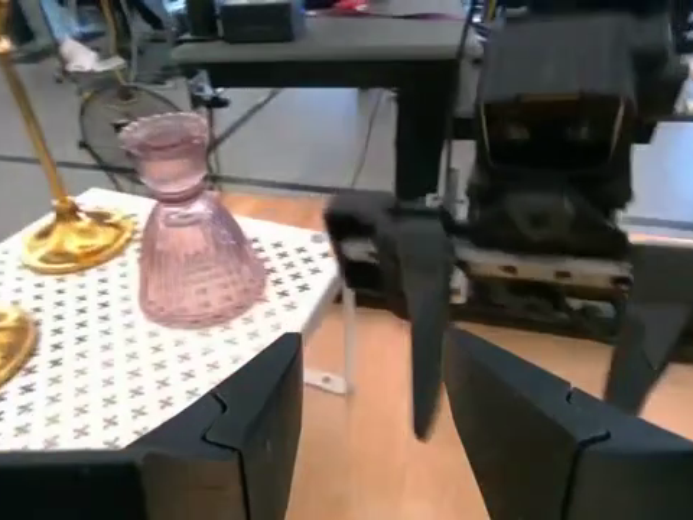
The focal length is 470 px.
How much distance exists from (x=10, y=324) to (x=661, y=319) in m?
0.269

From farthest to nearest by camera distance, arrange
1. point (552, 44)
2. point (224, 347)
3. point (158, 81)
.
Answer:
point (158, 81), point (224, 347), point (552, 44)

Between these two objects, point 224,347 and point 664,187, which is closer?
point 224,347

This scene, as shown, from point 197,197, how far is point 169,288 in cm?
4.6

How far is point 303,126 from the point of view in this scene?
3.058 meters

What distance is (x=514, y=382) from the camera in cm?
7.7

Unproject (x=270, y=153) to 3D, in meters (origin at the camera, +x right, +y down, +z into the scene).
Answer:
(-0.446, -0.620, 2.724)

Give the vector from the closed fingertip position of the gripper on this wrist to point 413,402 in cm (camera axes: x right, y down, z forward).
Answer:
(1.7, 2.7, 4.5)

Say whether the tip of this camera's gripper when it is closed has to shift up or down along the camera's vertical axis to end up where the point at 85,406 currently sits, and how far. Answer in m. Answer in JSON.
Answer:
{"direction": "down", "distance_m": 0.040}

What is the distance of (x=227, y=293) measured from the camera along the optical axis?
0.228m

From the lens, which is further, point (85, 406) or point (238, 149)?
point (238, 149)

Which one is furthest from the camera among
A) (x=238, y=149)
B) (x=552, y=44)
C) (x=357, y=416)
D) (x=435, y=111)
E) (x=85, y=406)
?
(x=238, y=149)

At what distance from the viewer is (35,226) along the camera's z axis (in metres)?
0.302

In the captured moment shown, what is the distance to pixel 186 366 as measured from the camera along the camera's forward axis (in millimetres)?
204

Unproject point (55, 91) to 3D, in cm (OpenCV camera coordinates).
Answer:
(-239.3, -138.4, 371.8)

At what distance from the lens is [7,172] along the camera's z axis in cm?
260.3

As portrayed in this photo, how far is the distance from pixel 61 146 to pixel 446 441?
3.246 m

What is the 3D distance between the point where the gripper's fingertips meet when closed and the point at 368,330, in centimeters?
30.6

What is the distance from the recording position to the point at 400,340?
1.319 feet

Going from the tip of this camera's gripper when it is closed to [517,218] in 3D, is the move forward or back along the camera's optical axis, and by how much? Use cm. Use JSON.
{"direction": "forward", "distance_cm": 7.1}

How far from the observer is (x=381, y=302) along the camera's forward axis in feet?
1.407

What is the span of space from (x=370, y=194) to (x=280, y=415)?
0.460 feet

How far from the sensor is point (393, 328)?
412 mm

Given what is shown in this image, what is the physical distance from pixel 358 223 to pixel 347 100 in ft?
11.146

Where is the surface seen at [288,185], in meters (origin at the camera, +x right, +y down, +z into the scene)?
(-0.308, -0.388, 2.439)

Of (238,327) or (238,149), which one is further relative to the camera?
(238,149)

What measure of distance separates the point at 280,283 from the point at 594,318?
280 millimetres
